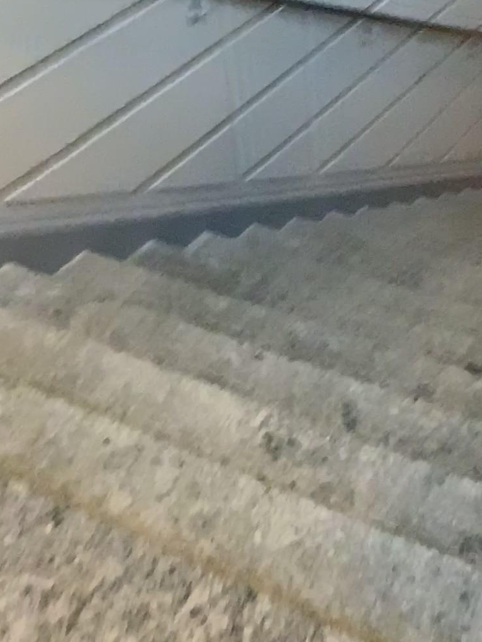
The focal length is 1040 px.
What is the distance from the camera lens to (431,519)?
2.05 m

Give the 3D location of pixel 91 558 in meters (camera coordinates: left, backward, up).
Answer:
(0.25, -1.70, -0.39)

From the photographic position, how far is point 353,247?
4.42 m

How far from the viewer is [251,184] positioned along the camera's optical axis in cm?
449

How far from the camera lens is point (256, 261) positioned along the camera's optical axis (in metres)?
3.92

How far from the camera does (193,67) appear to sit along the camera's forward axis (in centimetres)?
395

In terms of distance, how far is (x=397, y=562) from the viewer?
72.2 inches

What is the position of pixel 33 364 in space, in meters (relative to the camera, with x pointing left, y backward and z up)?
(0.51, -2.55, -0.11)

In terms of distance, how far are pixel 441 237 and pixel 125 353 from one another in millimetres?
2614

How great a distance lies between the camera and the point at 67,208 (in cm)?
351

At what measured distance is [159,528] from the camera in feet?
5.77

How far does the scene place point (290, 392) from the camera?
2.63m

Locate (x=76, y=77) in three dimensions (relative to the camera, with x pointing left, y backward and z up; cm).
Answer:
(53, -341, 79)
